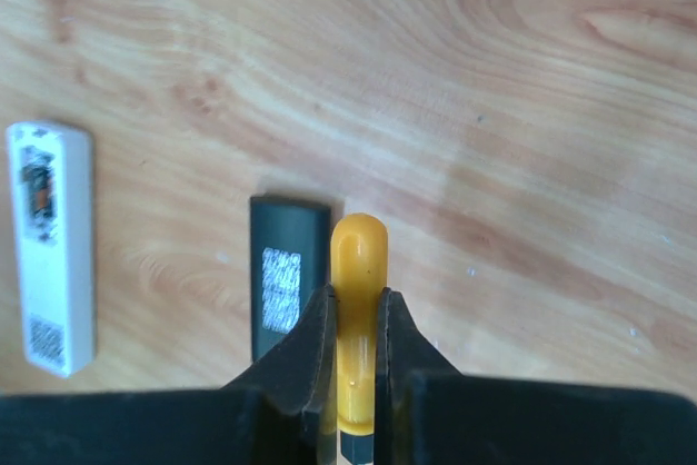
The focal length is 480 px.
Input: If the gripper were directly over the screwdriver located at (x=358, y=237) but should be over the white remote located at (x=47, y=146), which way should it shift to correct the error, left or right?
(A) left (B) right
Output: (A)
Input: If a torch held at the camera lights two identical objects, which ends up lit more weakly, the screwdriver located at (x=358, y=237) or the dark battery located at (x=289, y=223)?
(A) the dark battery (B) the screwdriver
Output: (A)
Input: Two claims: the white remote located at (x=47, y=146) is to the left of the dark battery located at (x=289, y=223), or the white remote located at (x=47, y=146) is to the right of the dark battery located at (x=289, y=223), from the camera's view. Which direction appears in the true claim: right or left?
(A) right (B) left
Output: (B)
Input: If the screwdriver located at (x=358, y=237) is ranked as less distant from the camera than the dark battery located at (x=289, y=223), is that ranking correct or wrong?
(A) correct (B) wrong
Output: (A)
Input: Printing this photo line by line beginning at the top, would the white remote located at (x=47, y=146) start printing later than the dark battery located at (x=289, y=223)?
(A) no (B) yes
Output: (A)
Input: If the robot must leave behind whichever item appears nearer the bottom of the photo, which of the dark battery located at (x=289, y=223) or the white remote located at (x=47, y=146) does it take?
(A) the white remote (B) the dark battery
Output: (A)
